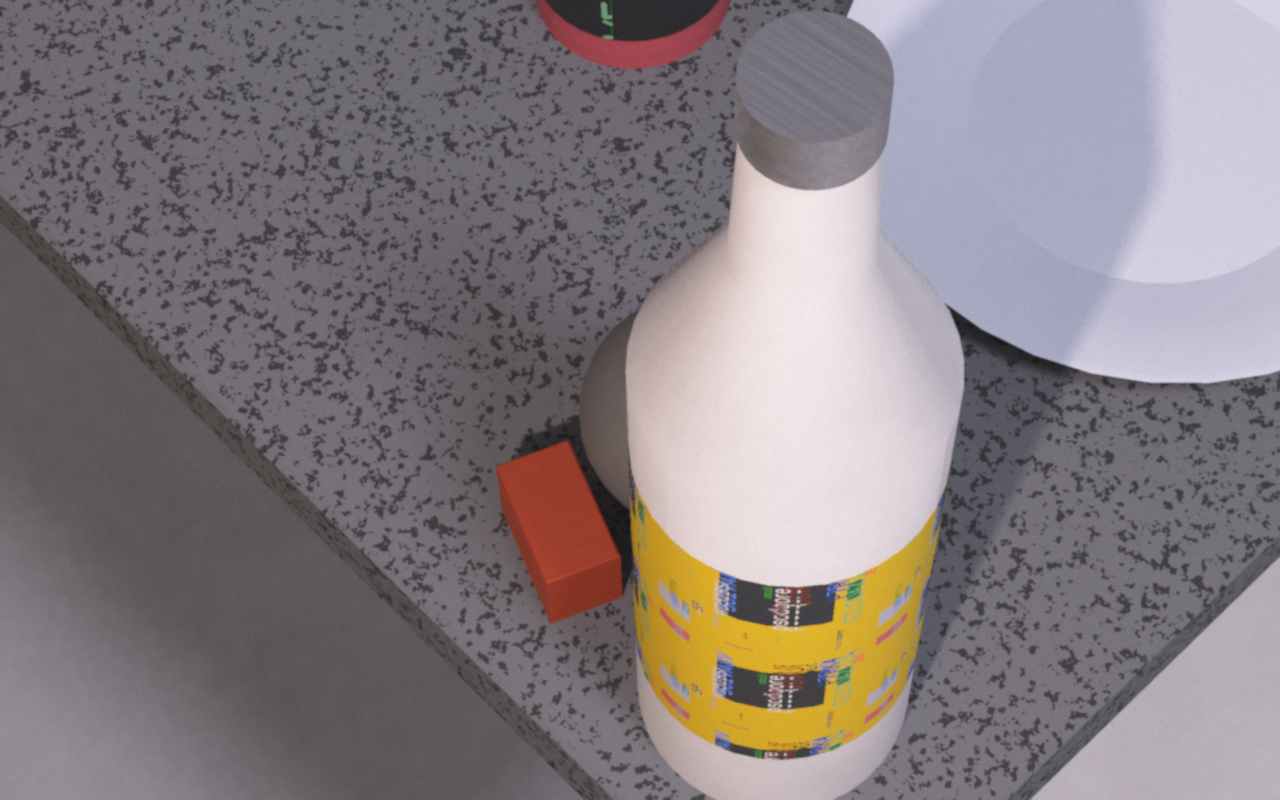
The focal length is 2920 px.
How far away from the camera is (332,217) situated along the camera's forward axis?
89.4cm

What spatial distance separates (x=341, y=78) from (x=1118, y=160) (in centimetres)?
24.3

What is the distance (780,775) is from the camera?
2.550ft

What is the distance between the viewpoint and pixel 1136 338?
85.4 centimetres

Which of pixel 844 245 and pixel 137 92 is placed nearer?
pixel 844 245

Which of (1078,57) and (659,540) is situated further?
(1078,57)

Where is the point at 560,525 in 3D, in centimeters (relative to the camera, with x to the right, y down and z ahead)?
(-2.2, 3.5, 81.2)

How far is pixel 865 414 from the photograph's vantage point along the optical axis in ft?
2.05

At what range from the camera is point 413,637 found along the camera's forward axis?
1565 mm

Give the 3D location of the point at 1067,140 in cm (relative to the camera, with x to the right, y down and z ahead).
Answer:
(13.1, -8.0, 89.9)

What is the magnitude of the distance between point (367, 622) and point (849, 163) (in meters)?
1.04

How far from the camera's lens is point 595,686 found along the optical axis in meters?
0.82

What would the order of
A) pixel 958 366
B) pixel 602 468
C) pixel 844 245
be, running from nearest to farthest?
pixel 844 245 → pixel 958 366 → pixel 602 468

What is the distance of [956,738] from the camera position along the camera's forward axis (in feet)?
2.66

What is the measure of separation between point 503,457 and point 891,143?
15.3 cm

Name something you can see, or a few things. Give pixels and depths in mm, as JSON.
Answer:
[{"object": "bottle", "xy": [789, 442], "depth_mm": 625}]

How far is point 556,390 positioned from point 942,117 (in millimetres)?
149

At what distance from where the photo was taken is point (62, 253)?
2.923 ft
